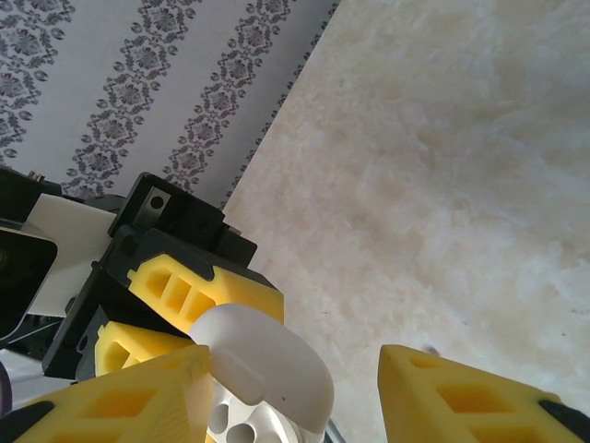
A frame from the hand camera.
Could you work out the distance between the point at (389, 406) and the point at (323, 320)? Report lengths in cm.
35.6 centimeters
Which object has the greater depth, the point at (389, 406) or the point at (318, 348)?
The point at (318, 348)
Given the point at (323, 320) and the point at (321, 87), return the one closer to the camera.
The point at (323, 320)
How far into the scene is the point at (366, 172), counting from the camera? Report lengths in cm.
44.7 centimeters
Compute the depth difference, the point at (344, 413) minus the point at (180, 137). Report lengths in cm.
-24.2 centimeters
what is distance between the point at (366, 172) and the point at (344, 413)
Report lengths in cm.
27.5 centimeters
